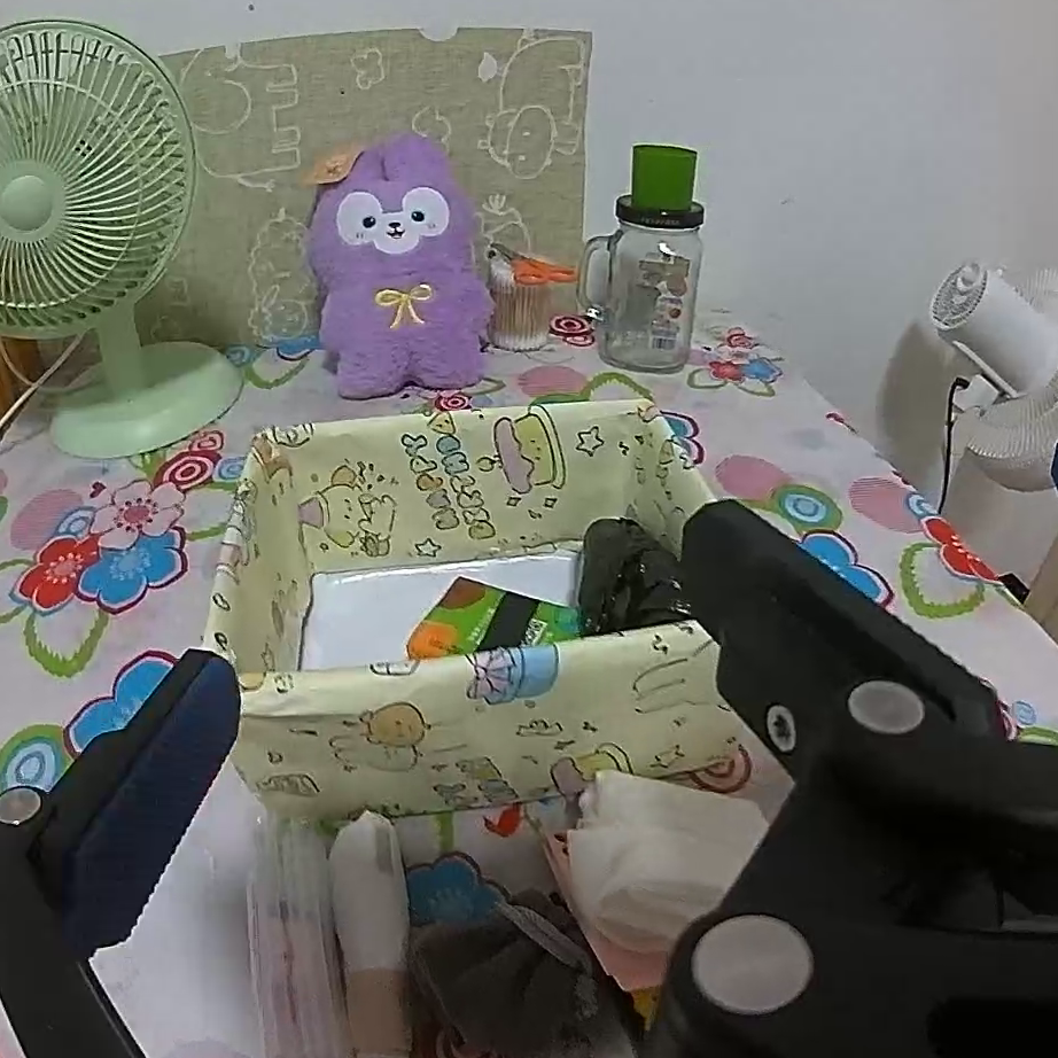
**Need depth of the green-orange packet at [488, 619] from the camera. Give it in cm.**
30.9 cm

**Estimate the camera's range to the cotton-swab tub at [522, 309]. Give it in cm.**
60.5 cm

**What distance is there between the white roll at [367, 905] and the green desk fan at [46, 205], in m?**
0.402 m

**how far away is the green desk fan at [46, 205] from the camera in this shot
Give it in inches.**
13.0 in

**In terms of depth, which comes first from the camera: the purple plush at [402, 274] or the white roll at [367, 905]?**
The white roll

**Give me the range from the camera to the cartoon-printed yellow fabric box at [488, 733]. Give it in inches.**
8.8 in

